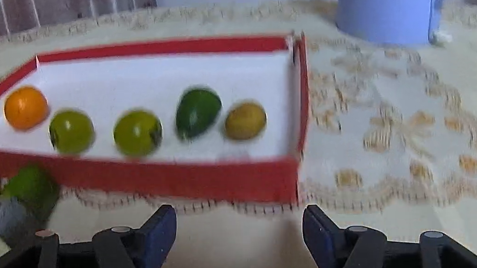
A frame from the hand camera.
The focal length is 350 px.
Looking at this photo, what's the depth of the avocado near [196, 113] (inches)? 10 inches
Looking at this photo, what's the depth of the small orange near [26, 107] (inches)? 11 inches
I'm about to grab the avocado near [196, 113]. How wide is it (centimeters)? 3 centimeters
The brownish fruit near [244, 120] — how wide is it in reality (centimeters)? 3 centimeters
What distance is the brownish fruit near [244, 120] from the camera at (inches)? 9 inches
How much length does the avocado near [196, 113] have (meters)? 0.04 meters
